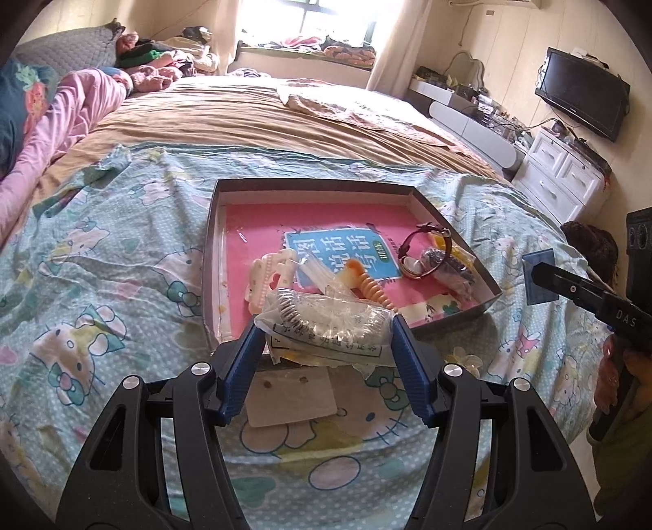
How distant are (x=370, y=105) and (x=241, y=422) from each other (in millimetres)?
1229

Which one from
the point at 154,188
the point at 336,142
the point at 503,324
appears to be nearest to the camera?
the point at 503,324

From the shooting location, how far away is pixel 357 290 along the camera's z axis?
24.0 centimetres

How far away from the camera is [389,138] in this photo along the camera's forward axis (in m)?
0.658

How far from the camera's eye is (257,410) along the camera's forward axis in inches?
5.63

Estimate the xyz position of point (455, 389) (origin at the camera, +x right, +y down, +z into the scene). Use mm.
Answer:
(41, 40, 63)

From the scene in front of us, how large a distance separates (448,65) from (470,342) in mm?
3186

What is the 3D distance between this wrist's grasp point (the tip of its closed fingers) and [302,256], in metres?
0.140

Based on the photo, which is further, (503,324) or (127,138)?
(127,138)

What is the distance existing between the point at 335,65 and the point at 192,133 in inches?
96.66

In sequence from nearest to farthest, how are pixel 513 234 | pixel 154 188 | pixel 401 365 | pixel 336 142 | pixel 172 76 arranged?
1. pixel 401 365
2. pixel 154 188
3. pixel 513 234
4. pixel 336 142
5. pixel 172 76

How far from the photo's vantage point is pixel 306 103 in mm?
708

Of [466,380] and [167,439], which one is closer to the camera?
[466,380]

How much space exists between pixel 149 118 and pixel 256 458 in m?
0.850

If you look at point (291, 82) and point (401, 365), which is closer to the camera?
point (401, 365)

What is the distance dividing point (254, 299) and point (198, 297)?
6.3 centimetres

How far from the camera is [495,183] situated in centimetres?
64.3

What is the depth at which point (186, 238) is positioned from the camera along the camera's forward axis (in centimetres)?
24.4

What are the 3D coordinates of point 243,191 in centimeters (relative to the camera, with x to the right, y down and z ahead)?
(-10.4, -8.7, 29.7)

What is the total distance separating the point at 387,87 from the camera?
2.228 m

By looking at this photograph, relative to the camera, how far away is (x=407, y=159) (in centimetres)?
58.2

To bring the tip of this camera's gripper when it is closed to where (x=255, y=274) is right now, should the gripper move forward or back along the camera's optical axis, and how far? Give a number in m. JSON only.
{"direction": "forward", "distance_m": 0.063}

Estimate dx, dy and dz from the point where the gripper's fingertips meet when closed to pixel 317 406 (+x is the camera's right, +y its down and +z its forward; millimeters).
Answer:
(-6, 68, 25)

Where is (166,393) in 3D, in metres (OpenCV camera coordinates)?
(-0.053, 0.044, 0.063)

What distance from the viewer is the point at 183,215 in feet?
0.878

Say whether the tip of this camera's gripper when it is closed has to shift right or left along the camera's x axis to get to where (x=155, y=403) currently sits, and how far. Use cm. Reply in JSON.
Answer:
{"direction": "left", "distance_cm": 5.4}

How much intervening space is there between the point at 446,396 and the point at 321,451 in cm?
12.1
